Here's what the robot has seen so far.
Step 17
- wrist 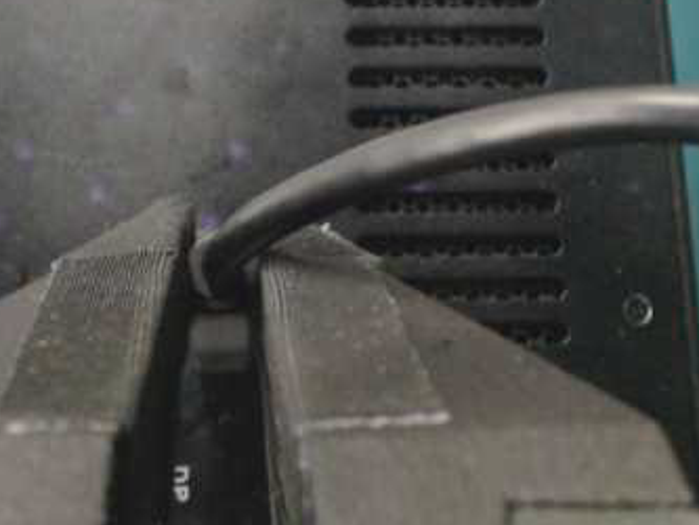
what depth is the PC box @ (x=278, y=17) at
19.7 centimetres

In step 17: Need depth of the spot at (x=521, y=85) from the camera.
20.3 centimetres

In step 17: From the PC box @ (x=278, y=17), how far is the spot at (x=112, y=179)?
3.4 centimetres

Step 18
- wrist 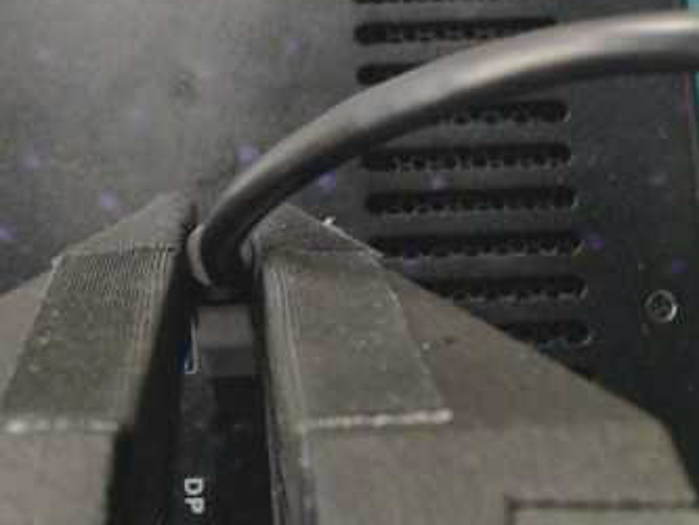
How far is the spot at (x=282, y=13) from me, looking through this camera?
19.3 centimetres

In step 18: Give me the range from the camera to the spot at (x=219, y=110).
19.0 centimetres

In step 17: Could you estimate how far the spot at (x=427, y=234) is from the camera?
19.5 centimetres

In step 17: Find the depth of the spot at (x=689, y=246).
20.1 centimetres

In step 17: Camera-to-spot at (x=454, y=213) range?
19.6 centimetres

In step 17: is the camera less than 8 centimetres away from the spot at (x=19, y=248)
no

